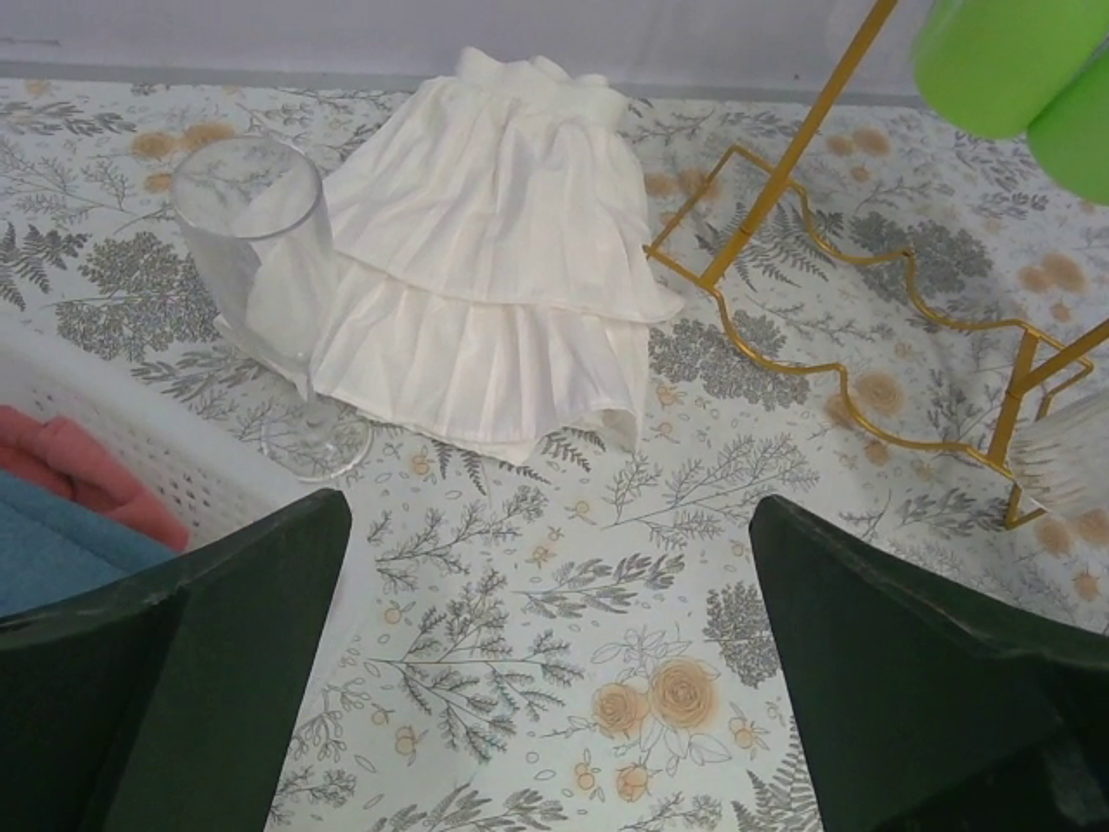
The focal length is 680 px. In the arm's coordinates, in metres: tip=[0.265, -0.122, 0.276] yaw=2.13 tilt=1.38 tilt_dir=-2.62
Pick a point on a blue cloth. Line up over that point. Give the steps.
Blue cloth: pixel (63, 550)
Going straight down, the gripper lands at: (461, 683)
Offset right in the picture ≈ -0.175 m
Offset up in the picture ≈ 0.034 m
Picture right, in the arm's axes = (cos(yaw), sin(yaw)) = (cos(2.13), sin(2.13)) = (-0.531, 0.848)
Picture up, in the arm's axes = (-sin(yaw), cos(yaw)) = (-0.848, -0.531)
Move = offset right * picture right + offset up * picture up = -0.175 * (-0.531, 0.848) + 0.034 * (-0.848, -0.531) = (0.064, -0.166) m
New position = tip + move = (0.265, -0.122) + (0.064, -0.166) = (0.329, -0.288) m
Distance to move = sqrt(0.064^2 + (-0.166)^2) = 0.178 m
Lined up to begin with (within 0.02 m)? 0.178 >= 0.02, so no
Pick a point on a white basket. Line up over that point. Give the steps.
White basket: pixel (220, 486)
Going straight down, the gripper lands at: (461, 683)
Offset right in the picture ≈ -0.122 m
Offset up in the picture ≈ 0.071 m
Picture right, in the arm's axes = (cos(yaw), sin(yaw)) = (cos(2.13), sin(2.13)) = (-0.531, 0.848)
Picture up, in the arm's axes = (-sin(yaw), cos(yaw)) = (-0.848, -0.531)
Move = offset right * picture right + offset up * picture up = -0.122 * (-0.531, 0.848) + 0.071 * (-0.848, -0.531) = (0.005, -0.141) m
New position = tip + move = (0.265, -0.122) + (0.005, -0.141) = (0.270, -0.263) m
Distance to move = sqrt(0.005^2 + (-0.141)^2) = 0.141 m
Lined up to begin with (within 0.02 m)? 0.141 >= 0.02, so no
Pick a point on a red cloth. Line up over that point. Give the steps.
Red cloth: pixel (52, 455)
Going straight down, the gripper lands at: (461, 683)
Offset right in the picture ≈ -0.206 m
Offset up in the picture ≈ 0.087 m
Picture right, in the arm's axes = (cos(yaw), sin(yaw)) = (cos(2.13), sin(2.13)) = (-0.531, 0.848)
Picture up, in the arm's axes = (-sin(yaw), cos(yaw)) = (-0.848, -0.531)
Move = offset right * picture right + offset up * picture up = -0.206 * (-0.531, 0.848) + 0.087 * (-0.848, -0.531) = (0.036, -0.221) m
New position = tip + move = (0.265, -0.122) + (0.036, -0.221) = (0.301, -0.343) m
Distance to move = sqrt(0.036^2 + (-0.221)^2) = 0.224 m
Lined up to begin with (within 0.02 m)? 0.224 >= 0.02, so no
